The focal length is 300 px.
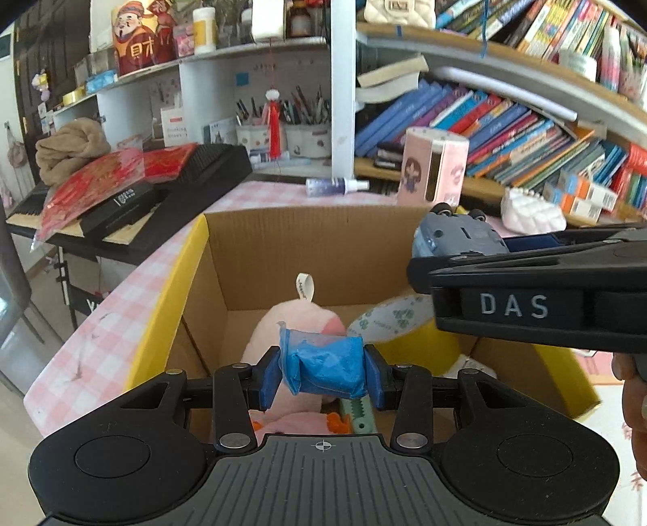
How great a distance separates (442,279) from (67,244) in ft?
2.262

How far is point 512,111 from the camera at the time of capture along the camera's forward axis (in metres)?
0.436

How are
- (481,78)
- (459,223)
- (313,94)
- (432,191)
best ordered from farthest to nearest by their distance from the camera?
(313,94)
(481,78)
(432,191)
(459,223)

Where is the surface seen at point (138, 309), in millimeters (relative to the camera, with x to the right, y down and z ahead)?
(-219, 35, 305)

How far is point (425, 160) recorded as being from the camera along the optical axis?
310 millimetres

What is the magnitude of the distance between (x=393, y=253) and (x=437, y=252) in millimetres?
137

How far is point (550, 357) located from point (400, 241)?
16.5 cm

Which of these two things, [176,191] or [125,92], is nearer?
[176,191]

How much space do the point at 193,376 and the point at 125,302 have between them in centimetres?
20.5

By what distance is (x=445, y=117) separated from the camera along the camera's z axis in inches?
19.27

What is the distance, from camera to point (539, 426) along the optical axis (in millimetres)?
54

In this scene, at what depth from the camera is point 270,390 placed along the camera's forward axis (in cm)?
10.2

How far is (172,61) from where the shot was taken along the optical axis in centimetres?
52.3

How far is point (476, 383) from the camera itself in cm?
8.3

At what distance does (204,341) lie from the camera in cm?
22.0

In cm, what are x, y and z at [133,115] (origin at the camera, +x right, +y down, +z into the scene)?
(-66.1, -56.4, 77.4)

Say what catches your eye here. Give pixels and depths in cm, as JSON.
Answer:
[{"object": "crumpled blue plastic-wrapped packet", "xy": [326, 366], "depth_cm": 12.7}]

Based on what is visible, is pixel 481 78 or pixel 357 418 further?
pixel 481 78
